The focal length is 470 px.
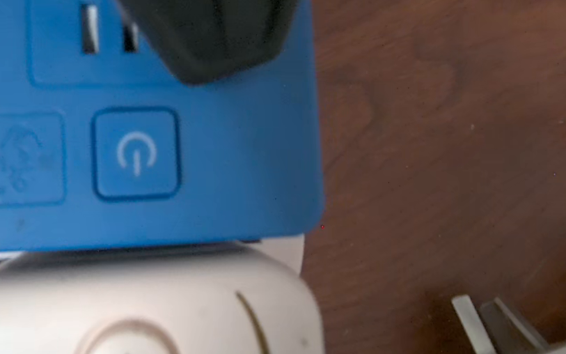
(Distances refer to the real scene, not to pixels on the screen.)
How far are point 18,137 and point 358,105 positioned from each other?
4.97 inches

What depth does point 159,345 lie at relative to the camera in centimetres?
6.2

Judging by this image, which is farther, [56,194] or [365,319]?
[365,319]

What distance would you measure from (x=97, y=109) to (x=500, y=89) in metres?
0.160

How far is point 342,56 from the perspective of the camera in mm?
171

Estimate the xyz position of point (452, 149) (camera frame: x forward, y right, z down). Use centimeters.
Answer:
(18.5, 5.5, -0.9)

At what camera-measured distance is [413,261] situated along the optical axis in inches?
7.03

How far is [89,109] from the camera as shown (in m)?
0.068

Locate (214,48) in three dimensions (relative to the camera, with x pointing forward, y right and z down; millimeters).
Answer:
(67, -10, -17)

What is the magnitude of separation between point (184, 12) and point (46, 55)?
0.99 inches

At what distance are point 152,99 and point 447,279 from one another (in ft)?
0.460

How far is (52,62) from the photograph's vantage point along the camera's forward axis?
0.222ft

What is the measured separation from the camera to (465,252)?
185 millimetres

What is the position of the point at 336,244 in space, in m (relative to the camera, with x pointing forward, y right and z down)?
(0.169, 0.016, 0.021)

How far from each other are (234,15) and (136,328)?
0.042 metres

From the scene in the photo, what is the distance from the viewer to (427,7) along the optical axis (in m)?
0.182

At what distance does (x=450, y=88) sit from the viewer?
18.5cm

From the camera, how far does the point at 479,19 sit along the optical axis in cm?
18.9

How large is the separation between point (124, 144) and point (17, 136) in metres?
0.017
